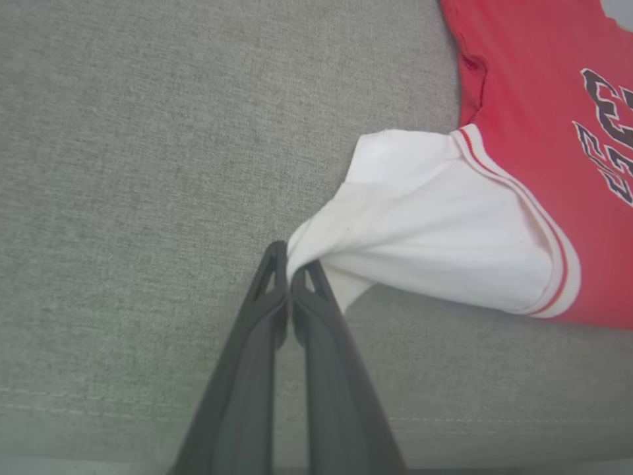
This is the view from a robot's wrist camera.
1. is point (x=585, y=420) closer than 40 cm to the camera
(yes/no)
yes
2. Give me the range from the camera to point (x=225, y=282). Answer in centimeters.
13.6
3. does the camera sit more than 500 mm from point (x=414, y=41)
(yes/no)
no
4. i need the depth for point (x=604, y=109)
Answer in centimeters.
25.3
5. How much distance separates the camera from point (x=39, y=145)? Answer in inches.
5.0
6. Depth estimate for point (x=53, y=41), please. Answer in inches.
5.6
